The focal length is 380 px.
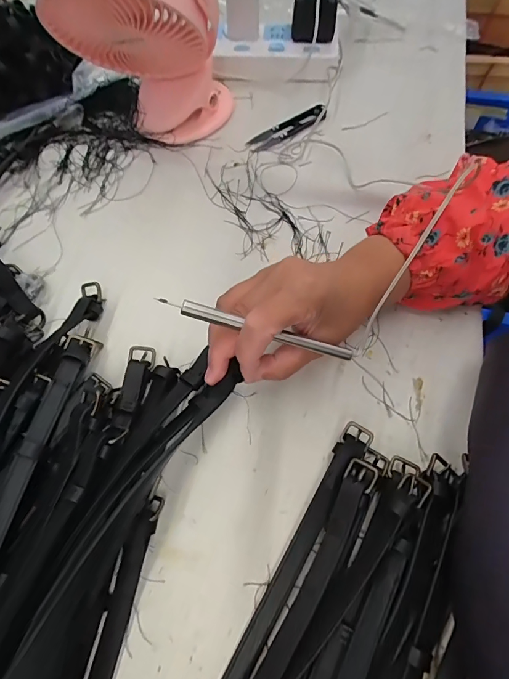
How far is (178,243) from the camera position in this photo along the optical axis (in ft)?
1.25

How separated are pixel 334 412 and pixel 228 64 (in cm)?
40.7

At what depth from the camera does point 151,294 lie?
1.177 feet

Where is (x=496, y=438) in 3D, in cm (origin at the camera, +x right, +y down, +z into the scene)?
(14.7, 6.0, 23.3)

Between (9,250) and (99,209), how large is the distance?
95 mm

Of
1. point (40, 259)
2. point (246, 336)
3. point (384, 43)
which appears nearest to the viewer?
point (246, 336)

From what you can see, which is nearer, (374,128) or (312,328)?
(312,328)

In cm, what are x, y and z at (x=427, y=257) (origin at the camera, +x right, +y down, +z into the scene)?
(13.3, -6.3, 29.5)

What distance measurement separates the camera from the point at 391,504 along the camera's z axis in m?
0.26

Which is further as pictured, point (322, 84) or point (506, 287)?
point (322, 84)

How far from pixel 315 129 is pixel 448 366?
0.29 m

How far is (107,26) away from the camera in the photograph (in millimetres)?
318

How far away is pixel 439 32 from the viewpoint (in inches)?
18.54

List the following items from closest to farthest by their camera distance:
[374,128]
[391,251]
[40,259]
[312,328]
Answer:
[312,328] → [391,251] → [40,259] → [374,128]

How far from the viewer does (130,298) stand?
14.09 inches

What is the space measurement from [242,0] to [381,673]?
23.57 inches

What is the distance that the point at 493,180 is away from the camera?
11.85 inches

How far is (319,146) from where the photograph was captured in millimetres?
413

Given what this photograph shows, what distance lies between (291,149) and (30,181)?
0.28 meters

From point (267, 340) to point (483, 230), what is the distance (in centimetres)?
19.0

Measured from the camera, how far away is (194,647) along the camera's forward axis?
0.843 feet

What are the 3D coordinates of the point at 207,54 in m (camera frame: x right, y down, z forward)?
(-0.042, -0.257, 0.346)

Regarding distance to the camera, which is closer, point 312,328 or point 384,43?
point 312,328
